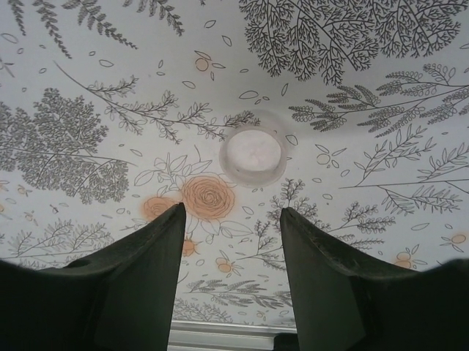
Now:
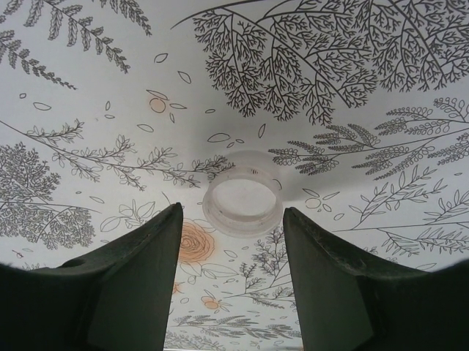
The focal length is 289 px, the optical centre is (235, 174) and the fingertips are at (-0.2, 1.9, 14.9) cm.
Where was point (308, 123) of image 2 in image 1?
[323, 84]
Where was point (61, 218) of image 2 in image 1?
[101, 171]
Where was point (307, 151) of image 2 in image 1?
[320, 108]
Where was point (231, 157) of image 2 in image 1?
[257, 113]
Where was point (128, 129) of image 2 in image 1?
[174, 85]
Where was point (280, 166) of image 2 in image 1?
[297, 122]
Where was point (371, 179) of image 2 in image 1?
[372, 136]
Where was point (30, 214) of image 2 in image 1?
[74, 167]
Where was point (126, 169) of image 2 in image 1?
[167, 123]
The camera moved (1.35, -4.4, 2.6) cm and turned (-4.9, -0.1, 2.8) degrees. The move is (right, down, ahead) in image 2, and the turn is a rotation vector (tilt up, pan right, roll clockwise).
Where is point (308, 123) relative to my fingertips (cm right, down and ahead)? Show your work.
Match in image 1: (323, 84)
Lens distortion: small
Corrected for the turn = (323, 84) rotated by (4.9, 0.1, -2.8) degrees = (321, 52)
Disparity in y = 52 - 123 = -71 px
Pixels from centre = 52 - 174 = -122 px
Depth = (focal length * move down - pixels from centre * move ahead) / disparity = (289 * (-4.4) - (-122) * 2.6) / (-71) = (-1271.6 - (-317.2)) / (-71) = -954.4 / (-71) = 13.4 cm
Right of the camera = (x - centre x) * depth / focal length = (308 - 235) * 13.4 / 289 = 3.4 cm
Down from the camera = (y - centre y) * depth / focal length = (123 - 174) * 13.4 / 289 = -2.4 cm
From the fingertips = (right, down, depth) - fingertips = (3.4, -2.4, 13.4) - (-0.2, 1.9, 14.9) = (3.6, -4.3, -1.5) cm
If I closed now, would that point be between the fingertips? no
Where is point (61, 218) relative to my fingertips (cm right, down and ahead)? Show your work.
Match in image 1: (101, 171)
Lens distortion: small
Corrected for the turn = (101, 171) rotated by (4.9, 0.1, -2.8) degrees = (101, 153)
Disparity in y = 153 - 218 = -65 px
Pixels from centre = 153 - 174 = -21 px
Depth = (focal length * move down - pixels from centre * move ahead) / disparity = (289 * (-4.4) - (-21) * 2.6) / (-65) = (-1271.6 - (-54.6)) / (-65) = -1217 / (-65) = 18.7 cm
Right of the camera: about -11.4 cm
Down from the camera: about 2.9 cm
From the fingertips = (right, down, depth) - fingertips = (-11.4, 2.9, 18.7) - (-0.2, 1.9, 14.9) = (-11.2, 1.0, 3.8) cm
If I closed now, would that point be between the fingertips? no
